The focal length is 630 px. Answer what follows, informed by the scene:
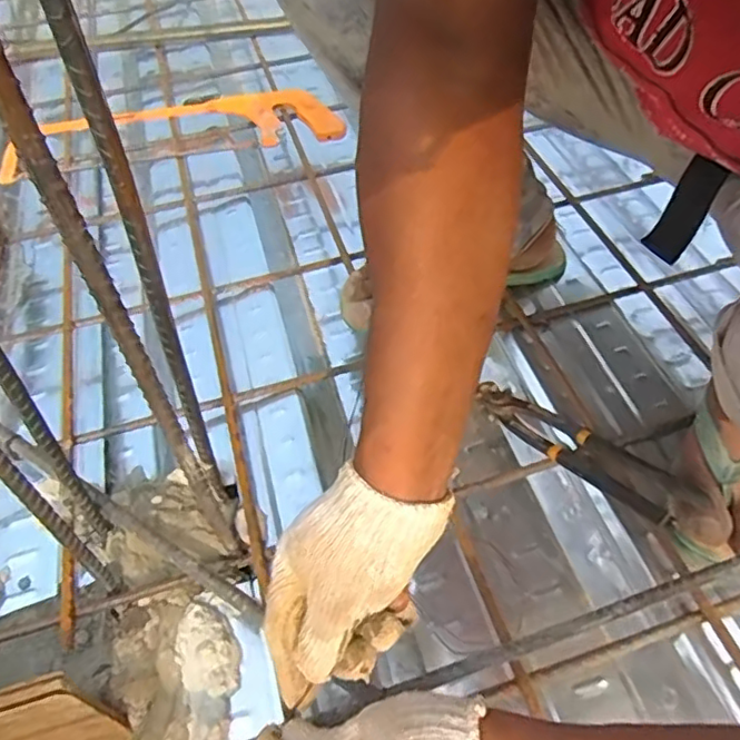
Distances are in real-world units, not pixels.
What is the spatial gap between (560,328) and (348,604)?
0.397 m

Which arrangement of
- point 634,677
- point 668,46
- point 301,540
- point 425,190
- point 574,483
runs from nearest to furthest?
point 668,46
point 425,190
point 301,540
point 634,677
point 574,483

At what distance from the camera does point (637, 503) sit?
488 mm

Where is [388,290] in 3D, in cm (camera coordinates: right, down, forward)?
(1.0, -4.4, 34.7)

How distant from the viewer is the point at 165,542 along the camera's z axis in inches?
19.50

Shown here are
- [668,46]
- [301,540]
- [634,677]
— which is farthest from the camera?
[634,677]

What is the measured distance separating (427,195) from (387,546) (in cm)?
18.9

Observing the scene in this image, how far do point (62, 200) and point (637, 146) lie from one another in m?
0.407

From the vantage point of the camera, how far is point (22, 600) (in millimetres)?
546

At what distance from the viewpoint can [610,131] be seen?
1.520 ft

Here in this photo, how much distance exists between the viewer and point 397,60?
1.017ft

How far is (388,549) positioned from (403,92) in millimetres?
241

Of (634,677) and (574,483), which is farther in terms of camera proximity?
(574,483)

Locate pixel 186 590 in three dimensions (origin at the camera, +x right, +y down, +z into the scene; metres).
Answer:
(-0.143, 0.170, 0.508)

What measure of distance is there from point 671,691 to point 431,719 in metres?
0.242

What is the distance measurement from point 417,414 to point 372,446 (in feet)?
0.101

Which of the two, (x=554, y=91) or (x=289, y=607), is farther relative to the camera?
(x=554, y=91)

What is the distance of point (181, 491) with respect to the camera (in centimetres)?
55.0

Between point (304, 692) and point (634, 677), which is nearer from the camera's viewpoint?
point (304, 692)

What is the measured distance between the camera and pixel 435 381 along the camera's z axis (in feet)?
1.145

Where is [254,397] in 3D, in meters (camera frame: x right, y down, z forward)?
(-0.110, 0.025, 0.600)

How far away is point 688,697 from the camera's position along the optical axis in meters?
0.491

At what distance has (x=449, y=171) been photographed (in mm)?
329
